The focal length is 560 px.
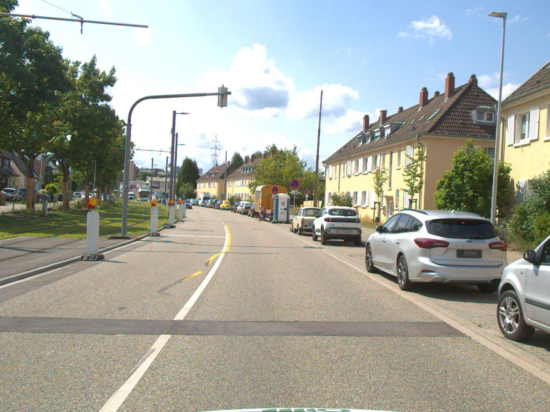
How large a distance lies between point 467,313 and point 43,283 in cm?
732

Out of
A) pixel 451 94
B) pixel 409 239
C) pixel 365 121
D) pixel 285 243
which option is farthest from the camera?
pixel 365 121

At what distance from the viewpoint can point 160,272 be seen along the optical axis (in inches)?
478

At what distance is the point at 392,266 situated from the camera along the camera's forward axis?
11466 mm

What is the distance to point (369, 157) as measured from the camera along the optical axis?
160ft

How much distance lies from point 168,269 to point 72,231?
45.0ft

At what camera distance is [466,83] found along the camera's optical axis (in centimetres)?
4077

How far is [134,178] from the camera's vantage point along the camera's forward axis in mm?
22219

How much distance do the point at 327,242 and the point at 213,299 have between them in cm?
1409

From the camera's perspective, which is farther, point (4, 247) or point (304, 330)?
point (4, 247)

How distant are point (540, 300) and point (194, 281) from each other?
665 centimetres

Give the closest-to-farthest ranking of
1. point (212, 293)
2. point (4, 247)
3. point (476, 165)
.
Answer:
point (212, 293)
point (4, 247)
point (476, 165)

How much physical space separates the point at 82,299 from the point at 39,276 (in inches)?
111

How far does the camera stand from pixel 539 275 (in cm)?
606

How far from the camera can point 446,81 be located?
41.5 m

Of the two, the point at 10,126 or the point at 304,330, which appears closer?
the point at 304,330

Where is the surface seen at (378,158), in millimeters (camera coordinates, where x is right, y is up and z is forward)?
(8694, 3786, 46581)

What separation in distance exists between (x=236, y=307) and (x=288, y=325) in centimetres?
138

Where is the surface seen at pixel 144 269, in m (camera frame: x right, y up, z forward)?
(-2.96, -1.37, 12.62)

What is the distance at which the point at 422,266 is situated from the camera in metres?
9.60

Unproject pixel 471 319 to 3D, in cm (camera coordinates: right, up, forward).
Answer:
(270, -149, 764)

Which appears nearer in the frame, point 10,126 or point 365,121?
point 10,126

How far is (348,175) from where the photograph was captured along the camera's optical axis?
2193 inches
